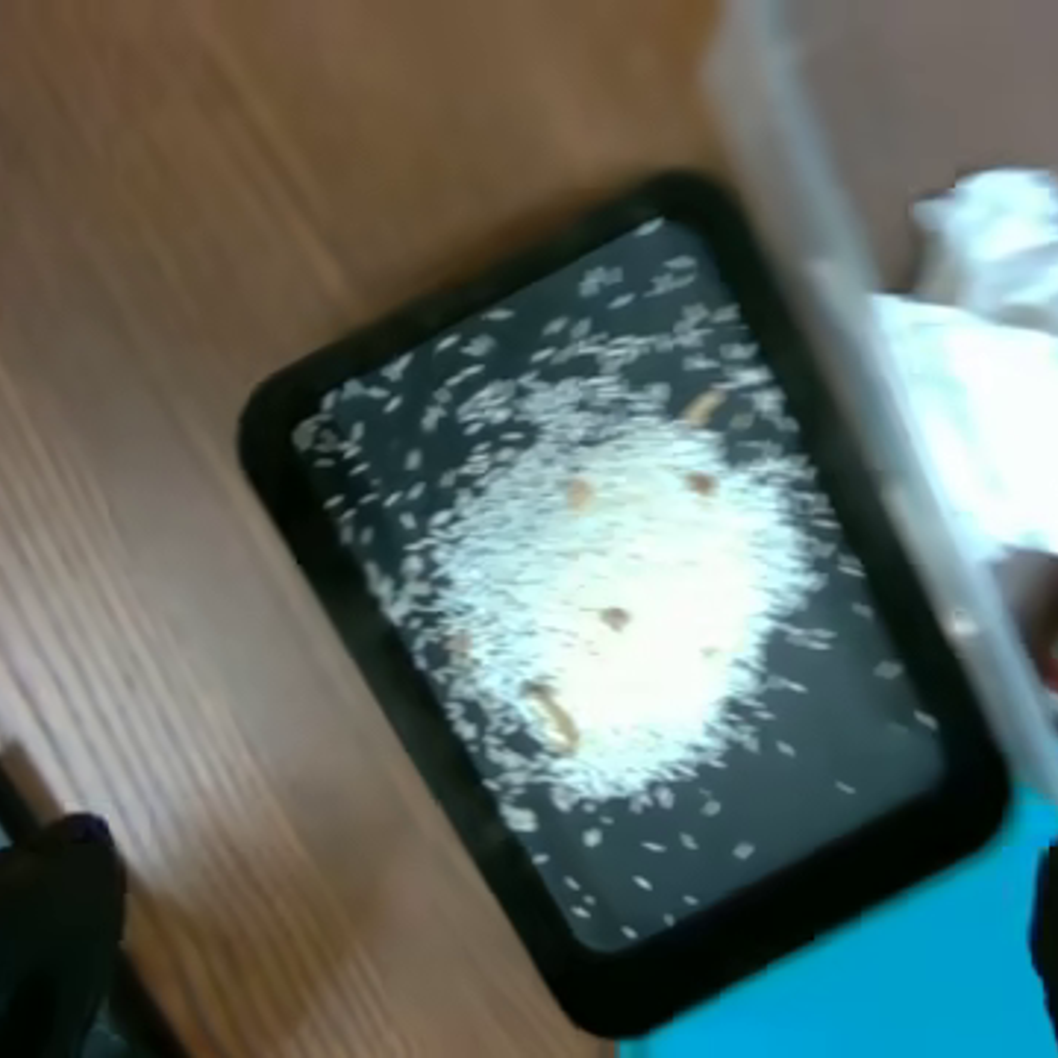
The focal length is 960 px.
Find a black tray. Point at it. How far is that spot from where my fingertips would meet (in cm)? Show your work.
Where the fingertips would meet: at (573, 869), depth ≈ 9.5 cm
Black tray: at (850, 812), depth ≈ 38.7 cm
Ahead = object depth - fingertip depth = 38.7 - 9.5 = 29.2 cm
Right of the fingertips ≈ 11.0 cm
Down from the fingertips ≈ 8.0 cm
Total distance = √(ahead² + right² + down²) = √(29.2² + 11.0² + 8.0²) = 32.2 cm
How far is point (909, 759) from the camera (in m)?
0.387
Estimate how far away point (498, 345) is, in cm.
34.9
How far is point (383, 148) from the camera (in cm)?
33.9
